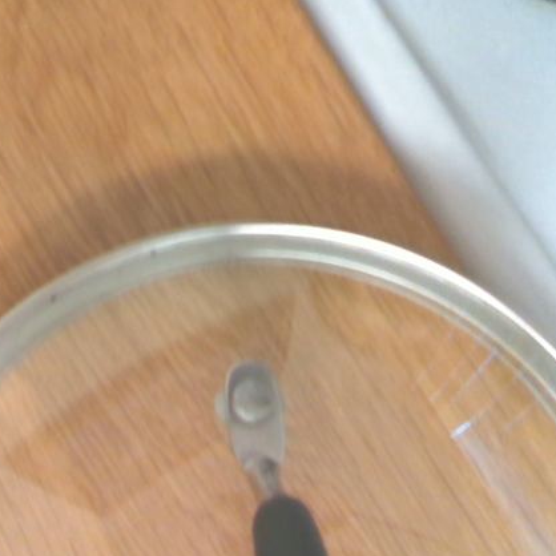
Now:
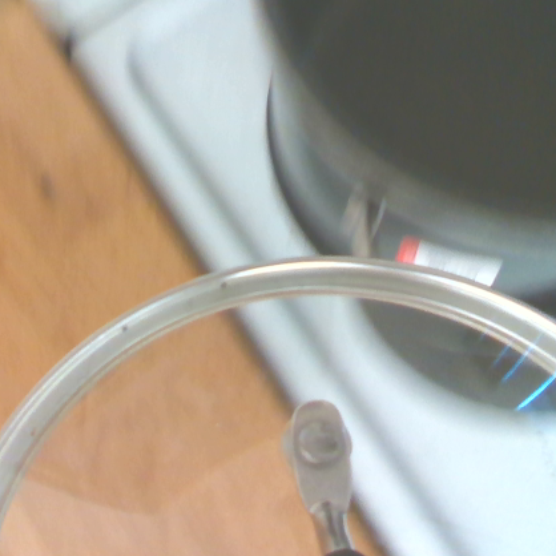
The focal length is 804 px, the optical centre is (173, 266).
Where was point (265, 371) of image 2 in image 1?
[295, 12]
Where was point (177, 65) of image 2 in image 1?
out of view
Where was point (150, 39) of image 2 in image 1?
out of view
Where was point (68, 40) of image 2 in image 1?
out of view
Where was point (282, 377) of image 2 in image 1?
[321, 21]
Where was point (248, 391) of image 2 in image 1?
[267, 39]
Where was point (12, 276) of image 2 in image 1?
out of view
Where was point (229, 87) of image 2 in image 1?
out of view
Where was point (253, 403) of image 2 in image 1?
[274, 57]
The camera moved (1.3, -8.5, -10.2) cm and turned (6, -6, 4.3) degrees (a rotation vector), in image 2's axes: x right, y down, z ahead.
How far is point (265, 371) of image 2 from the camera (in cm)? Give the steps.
Same point in image 1: (295, 12)
Lens distortion: small
Without the rotation = (295, 12) rotated by (-6, 6, -4.3) degrees = (362, 86)
Shift in y = 86 − 371 = -285 px
Pixels from centre = 86 − 266 = -180 px
Depth = (focal length × move down − pixels from centre × move ahead) ÷ shift = (804 × (-8.5) − (-180) × (-10.2)) ÷ (-285) = (-6834 − 1836) ÷ (-285) = -8670 ÷ (-285) = 30.4 cm
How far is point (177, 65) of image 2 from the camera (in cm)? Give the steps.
Same point in image 1: out of view, so can't triangulate
Estimated depth ≈ 34.1 cm
